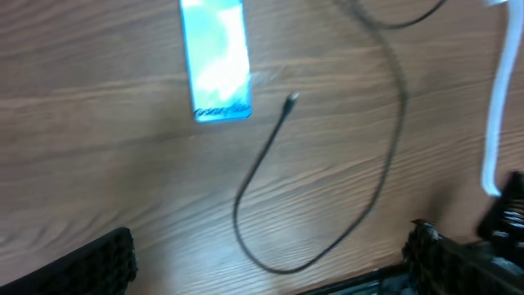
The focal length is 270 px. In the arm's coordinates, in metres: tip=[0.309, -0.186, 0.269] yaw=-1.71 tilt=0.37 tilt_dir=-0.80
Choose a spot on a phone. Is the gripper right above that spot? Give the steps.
Phone: pixel (215, 42)
Where the gripper would land: (215, 139)
Offset right in the picture ≈ 0.002 m
Offset up in the picture ≈ 0.123 m
Picture right, in the arm's axes = (cos(yaw), sin(yaw)) = (cos(-1.71), sin(-1.71)) = (-0.139, -0.990)
Picture up, in the arm's axes = (-sin(yaw), cos(yaw)) = (0.990, -0.139)
Move = offset right × picture right + offset up × picture up = 0.002 × (-0.139, -0.990) + 0.123 × (0.990, -0.139) = (0.121, -0.019) m
Target = tip + move = (0.309, -0.186) + (0.121, -0.019) = (0.430, -0.205) m
Distance to move = √(0.121² + (-0.019)²) = 0.122 m
Lined up (within 0.02 m)? 0.122 ≥ 0.02, so no
